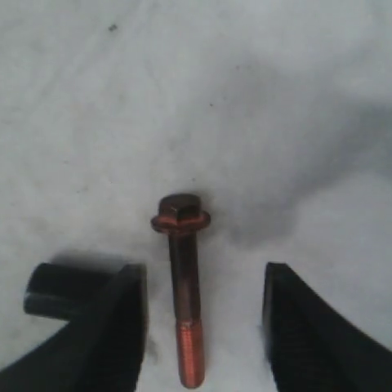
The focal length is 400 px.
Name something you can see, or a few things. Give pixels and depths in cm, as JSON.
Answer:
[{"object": "short black sleeve", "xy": [56, 290], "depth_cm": 14.8}, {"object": "copper flanged bolt", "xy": [184, 285], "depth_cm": 15.0}]

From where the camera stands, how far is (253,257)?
0.158 meters

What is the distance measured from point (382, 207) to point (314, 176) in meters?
0.030

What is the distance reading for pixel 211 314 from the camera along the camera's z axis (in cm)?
16.2

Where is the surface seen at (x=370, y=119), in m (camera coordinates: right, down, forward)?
(0.065, -0.028, 0.148)

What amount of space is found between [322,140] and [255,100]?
29 mm

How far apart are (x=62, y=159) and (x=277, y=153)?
79 millimetres

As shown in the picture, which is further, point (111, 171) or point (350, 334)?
point (111, 171)

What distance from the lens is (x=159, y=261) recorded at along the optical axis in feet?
0.516

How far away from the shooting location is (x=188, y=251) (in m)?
0.147

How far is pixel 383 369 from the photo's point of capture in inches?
2.64

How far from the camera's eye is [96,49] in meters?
0.141

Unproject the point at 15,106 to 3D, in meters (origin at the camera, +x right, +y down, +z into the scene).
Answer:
(-0.064, -0.032, 0.144)

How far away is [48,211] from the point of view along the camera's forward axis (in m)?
0.152

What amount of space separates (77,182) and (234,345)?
8.9cm

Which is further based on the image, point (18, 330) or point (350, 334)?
point (18, 330)

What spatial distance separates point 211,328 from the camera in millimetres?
163
